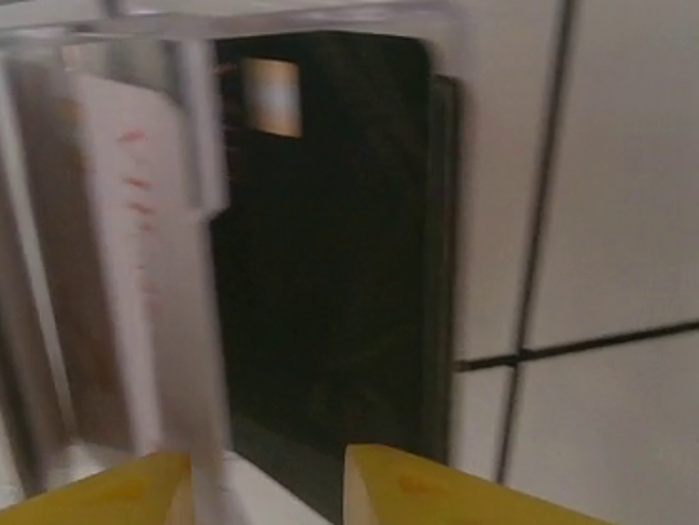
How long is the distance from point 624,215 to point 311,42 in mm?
127

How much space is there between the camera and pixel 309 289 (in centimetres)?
11.6

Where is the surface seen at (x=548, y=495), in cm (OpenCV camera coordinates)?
(5.8, 6.9, 23.6)

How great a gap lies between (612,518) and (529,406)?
63 mm

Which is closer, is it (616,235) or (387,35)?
(387,35)

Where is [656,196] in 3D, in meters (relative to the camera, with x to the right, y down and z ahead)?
(0.078, -0.017, 0.202)

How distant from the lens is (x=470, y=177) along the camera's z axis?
177 mm

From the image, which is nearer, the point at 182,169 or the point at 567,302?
the point at 182,169

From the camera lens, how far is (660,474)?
25.2 centimetres

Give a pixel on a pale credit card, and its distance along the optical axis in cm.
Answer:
(148, 277), 10.6 cm

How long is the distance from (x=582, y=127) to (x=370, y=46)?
4.12 inches

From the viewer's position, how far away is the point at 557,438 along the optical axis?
22.7 cm

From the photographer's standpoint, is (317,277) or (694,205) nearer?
(317,277)

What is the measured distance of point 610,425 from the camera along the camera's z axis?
0.233 m

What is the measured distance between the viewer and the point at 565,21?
16.9 centimetres

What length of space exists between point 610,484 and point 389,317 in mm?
165

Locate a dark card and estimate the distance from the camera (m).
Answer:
(328, 258), 0.111 m

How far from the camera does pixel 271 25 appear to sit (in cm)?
9.6

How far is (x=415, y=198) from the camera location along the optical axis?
0.323 ft
